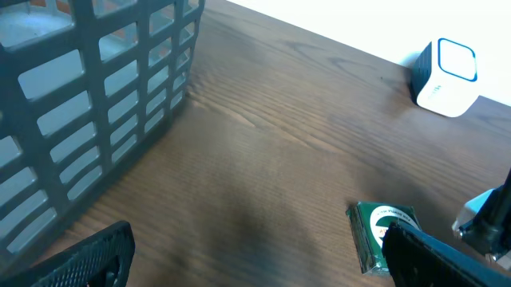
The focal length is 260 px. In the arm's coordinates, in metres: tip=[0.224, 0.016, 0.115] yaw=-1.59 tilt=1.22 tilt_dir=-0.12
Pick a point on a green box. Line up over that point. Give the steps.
Green box: at (371, 215)
Spot straight below the gripper: below the picture
Gap right in the picture ≈ 0.141 m
Gap up in the picture ≈ 0.079 m
Picture right, in the arm's axes = (cos(yaw), sin(yaw)) = (cos(-1.59), sin(-1.59)) = (-0.019, -1.000)
Picture up, in the arm's axes = (-sin(yaw), cos(yaw)) = (1.000, -0.019)
Move = gap right × picture right + gap up × picture up = 0.141 × (-0.019, -1.000) + 0.079 × (1.000, -0.019) = (0.076, -0.143) m
Target = tip + move = (0.224, 0.016) + (0.076, -0.143) = (0.300, -0.127) m
Distance to move = √(0.076² + (-0.143)²) = 0.162 m
Lined up to begin with (within 0.02 m)? 0.162 ≥ 0.02, so no
